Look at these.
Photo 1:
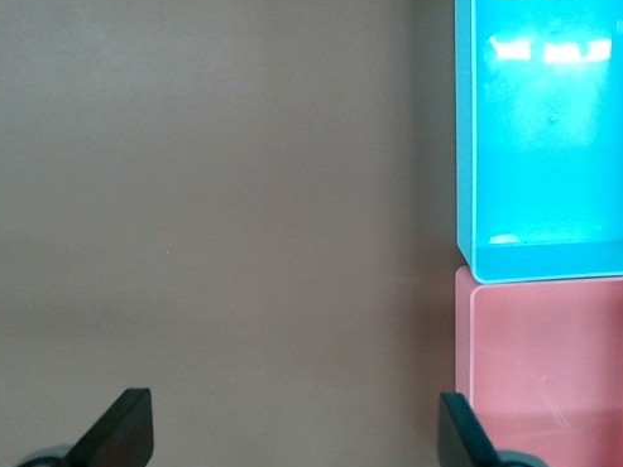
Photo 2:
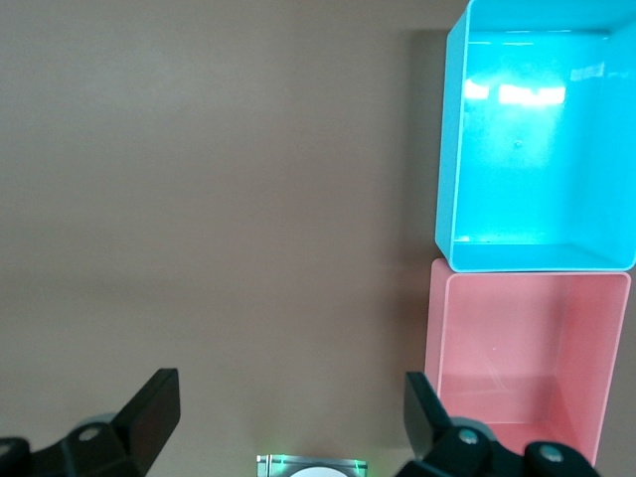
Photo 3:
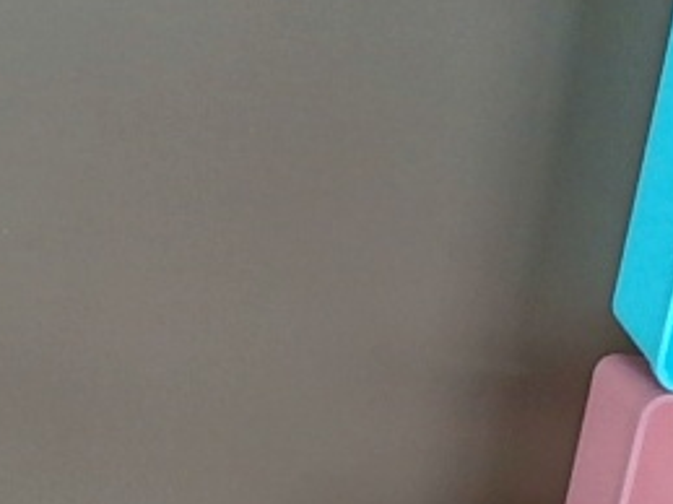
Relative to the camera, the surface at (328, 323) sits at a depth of 0.588 m.
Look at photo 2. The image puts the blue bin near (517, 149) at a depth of 0.556 m.
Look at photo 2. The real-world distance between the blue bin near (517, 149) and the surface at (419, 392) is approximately 0.530 m.
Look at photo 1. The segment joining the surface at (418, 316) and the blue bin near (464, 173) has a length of 0.192 m.
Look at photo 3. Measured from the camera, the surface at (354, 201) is 0.576 m away.
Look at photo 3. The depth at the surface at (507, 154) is 0.577 m.
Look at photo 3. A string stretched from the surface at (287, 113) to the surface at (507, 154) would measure 0.124 m.
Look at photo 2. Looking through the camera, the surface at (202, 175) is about 0.563 m away.
